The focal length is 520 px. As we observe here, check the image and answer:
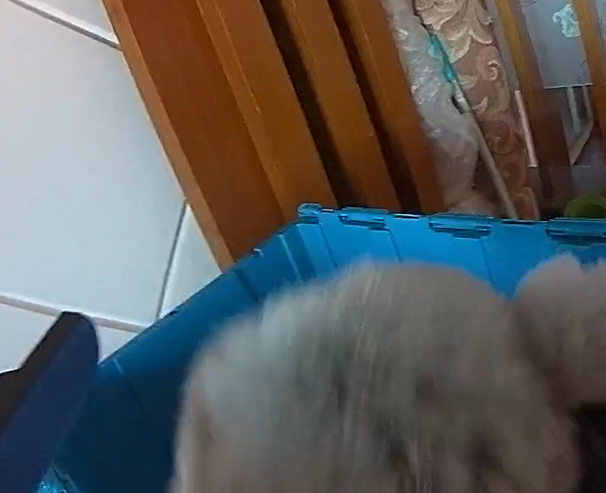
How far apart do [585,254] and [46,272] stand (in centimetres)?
69.1

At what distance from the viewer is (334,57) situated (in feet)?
2.778

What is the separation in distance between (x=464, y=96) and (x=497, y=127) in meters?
0.115

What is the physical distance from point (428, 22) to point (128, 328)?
0.854 metres

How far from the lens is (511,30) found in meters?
1.201

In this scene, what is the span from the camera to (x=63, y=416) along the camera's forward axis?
0.093 m

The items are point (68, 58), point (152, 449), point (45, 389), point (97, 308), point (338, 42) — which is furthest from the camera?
point (338, 42)

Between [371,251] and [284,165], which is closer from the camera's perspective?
[371,251]

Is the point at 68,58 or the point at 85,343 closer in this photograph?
the point at 85,343

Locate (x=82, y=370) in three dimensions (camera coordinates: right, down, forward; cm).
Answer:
(-4.6, 2.8, 10.2)

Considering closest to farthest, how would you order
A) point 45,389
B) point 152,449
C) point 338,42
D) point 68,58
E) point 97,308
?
1. point 45,389
2. point 152,449
3. point 68,58
4. point 97,308
5. point 338,42

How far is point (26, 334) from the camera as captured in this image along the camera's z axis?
694 millimetres

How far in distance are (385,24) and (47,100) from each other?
632 millimetres

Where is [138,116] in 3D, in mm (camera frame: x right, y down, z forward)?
(-262, -202, 779)

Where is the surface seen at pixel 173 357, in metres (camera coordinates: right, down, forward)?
(-0.129, 0.114, 0.508)

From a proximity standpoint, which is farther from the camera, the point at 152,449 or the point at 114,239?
the point at 114,239

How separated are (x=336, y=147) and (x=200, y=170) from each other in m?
0.259

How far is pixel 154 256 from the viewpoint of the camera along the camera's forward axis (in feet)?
2.716

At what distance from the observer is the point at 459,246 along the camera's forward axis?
0.452 m

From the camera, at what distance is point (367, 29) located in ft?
2.942

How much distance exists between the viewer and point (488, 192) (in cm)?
115.3

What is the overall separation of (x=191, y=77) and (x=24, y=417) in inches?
27.57

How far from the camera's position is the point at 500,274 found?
433mm
